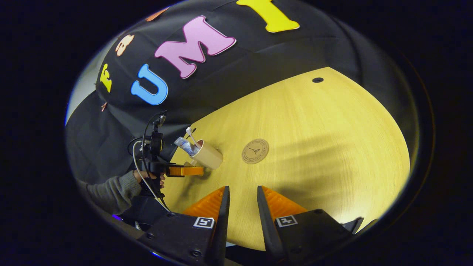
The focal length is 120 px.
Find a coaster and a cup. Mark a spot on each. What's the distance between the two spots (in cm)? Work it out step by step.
Coaster: at (257, 148), depth ≈ 33.7 cm
Cup: at (207, 156), depth ≈ 35.8 cm
Offset in the image plane ≈ 15.2 cm
Depth offset = 35.8 - 33.7 = 2.1 cm
Total distance = sqrt(offset in the image plane^2 + depth offset^2) = sqrt(15.2^2 + 2.1^2) = 15.3 cm
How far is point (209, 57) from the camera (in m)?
0.447
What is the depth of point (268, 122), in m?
0.389
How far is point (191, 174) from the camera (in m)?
0.329
